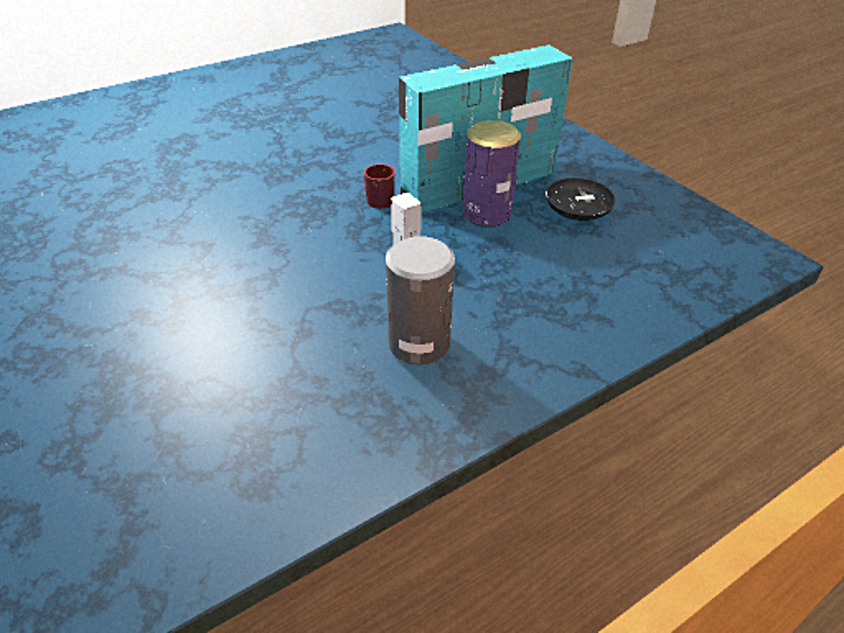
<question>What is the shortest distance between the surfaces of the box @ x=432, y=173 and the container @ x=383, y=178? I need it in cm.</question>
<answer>0.9cm</answer>
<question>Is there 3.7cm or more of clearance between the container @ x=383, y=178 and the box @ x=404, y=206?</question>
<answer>yes</answer>
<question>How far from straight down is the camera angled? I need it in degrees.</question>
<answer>47°</answer>
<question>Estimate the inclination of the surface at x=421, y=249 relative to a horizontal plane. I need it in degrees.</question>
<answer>0°</answer>
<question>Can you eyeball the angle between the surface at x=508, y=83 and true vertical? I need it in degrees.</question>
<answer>1°</answer>
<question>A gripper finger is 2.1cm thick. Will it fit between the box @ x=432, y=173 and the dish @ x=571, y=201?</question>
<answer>yes</answer>
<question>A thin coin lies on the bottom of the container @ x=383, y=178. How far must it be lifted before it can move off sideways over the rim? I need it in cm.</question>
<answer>4.3cm</answer>
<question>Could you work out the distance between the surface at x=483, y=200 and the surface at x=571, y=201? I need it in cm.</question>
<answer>14.7cm</answer>
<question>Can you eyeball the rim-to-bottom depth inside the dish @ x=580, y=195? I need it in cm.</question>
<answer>1.3cm</answer>
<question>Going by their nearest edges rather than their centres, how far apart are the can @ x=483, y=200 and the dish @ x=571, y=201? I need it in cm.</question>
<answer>5.1cm</answer>
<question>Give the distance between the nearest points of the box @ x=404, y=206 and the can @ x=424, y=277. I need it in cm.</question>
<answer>12.0cm</answer>
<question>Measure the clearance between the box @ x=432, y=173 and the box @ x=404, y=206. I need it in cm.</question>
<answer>5.9cm</answer>
